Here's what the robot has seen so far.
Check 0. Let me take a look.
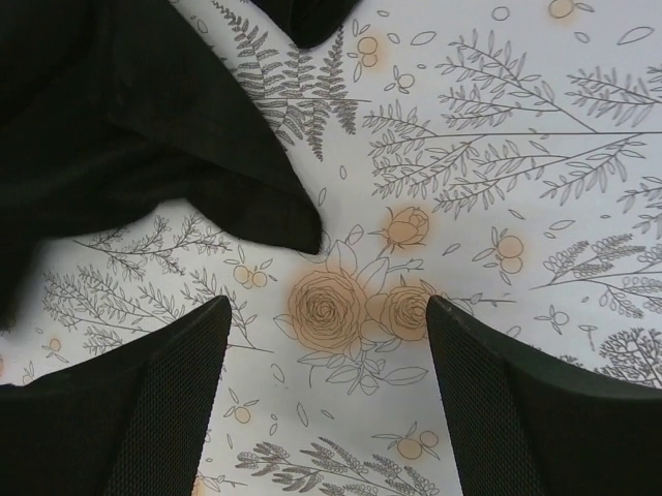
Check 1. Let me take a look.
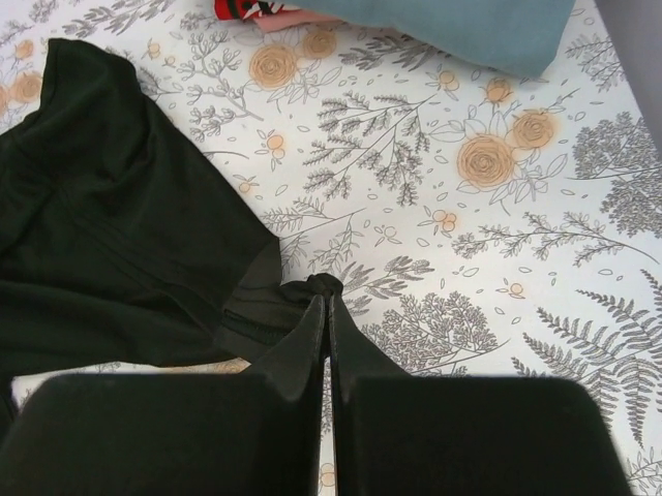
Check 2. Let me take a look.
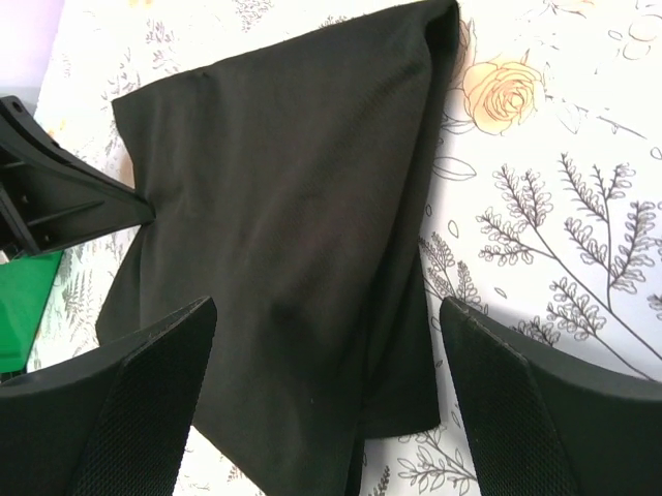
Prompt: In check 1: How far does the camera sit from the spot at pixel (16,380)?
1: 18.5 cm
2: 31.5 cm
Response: 2: 31.5 cm

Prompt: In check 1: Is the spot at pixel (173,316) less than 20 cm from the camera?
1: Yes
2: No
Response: 2: No

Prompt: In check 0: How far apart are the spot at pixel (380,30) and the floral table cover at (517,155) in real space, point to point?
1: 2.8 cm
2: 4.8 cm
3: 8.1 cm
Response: 3: 8.1 cm

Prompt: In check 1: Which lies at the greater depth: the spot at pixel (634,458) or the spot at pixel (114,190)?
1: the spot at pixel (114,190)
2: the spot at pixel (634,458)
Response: 1: the spot at pixel (114,190)

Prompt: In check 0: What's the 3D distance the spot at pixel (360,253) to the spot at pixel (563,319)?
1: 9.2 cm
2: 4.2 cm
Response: 1: 9.2 cm

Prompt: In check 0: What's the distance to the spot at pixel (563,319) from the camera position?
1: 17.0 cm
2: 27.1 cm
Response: 1: 17.0 cm

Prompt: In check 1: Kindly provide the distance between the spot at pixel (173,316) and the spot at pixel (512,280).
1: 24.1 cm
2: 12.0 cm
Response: 1: 24.1 cm

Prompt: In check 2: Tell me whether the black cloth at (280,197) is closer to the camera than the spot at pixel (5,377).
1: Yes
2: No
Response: 1: Yes

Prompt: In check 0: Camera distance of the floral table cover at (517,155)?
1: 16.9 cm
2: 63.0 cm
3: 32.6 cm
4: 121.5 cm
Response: 1: 16.9 cm

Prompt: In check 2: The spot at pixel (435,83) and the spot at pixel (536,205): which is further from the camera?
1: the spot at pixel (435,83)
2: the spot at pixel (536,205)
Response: 1: the spot at pixel (435,83)

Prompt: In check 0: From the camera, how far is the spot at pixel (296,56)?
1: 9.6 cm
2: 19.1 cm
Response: 2: 19.1 cm

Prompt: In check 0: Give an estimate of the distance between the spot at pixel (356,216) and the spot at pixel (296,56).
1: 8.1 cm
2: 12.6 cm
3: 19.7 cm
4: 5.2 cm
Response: 1: 8.1 cm

